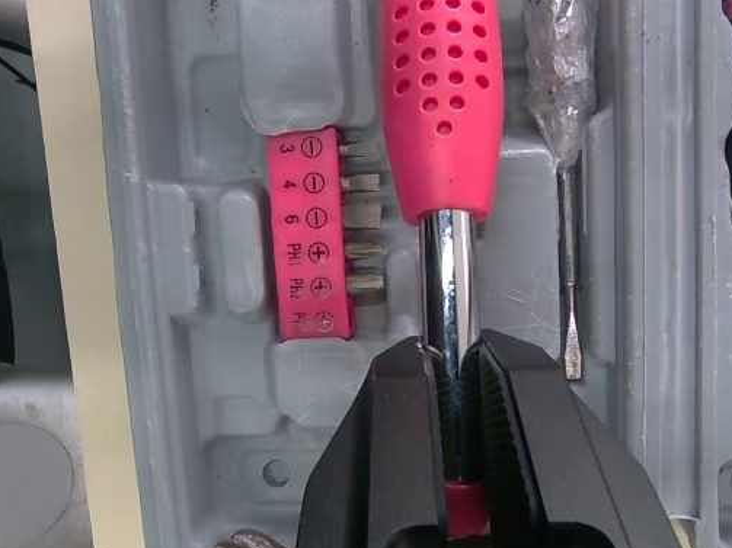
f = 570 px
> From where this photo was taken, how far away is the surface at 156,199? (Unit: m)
The depth is 0.136 m.
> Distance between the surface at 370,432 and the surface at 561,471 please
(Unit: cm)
Just about 2.2 cm.
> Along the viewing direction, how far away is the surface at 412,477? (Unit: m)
The surface at 412,477 sits about 0.060 m away.
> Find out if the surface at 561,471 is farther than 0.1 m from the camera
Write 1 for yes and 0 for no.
0
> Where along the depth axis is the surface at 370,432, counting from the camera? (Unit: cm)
6.9 cm.
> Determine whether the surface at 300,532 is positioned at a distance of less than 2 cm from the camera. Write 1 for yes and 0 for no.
0
